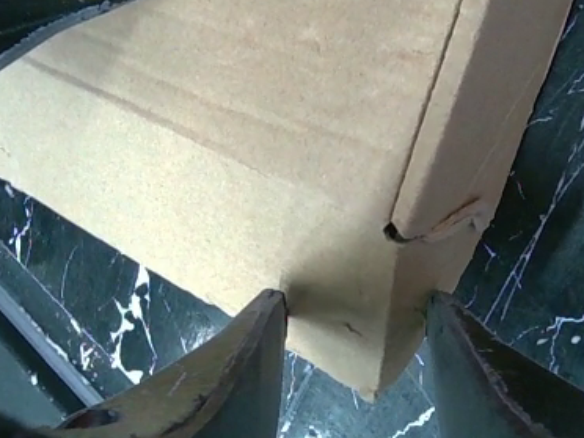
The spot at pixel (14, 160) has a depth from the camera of 0.207 metres.
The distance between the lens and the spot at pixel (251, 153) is 0.142 metres.
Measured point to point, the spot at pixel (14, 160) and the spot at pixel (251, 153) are 0.102 metres apart.
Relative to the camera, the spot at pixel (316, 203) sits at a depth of 0.133 metres.
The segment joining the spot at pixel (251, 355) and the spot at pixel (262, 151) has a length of 0.053 metres.
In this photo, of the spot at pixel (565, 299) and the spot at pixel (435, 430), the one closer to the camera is the spot at pixel (565, 299).
